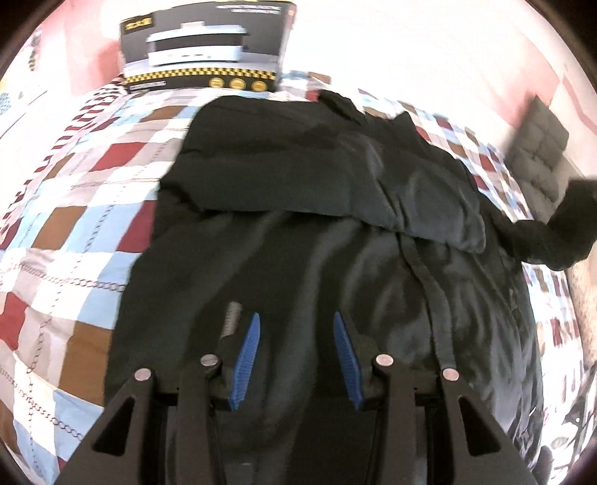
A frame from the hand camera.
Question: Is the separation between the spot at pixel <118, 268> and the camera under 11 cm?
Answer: nope

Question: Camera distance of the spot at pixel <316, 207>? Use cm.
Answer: about 19.4 cm

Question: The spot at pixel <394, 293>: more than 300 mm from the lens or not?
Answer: nope

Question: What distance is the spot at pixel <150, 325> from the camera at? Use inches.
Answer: about 4.9 in

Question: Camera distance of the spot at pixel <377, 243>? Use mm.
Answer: about 201 mm

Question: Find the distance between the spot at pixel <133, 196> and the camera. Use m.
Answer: about 0.214 m

